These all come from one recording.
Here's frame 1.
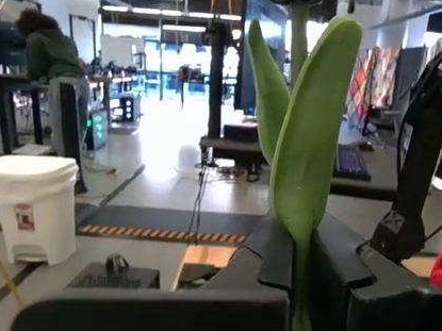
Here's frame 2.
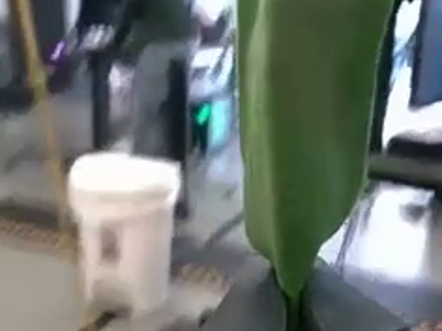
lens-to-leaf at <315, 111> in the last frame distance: 0.08 meters
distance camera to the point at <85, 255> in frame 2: 2.58 meters
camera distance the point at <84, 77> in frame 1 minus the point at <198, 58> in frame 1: -2.05 meters
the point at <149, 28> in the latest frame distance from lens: 3.86 meters
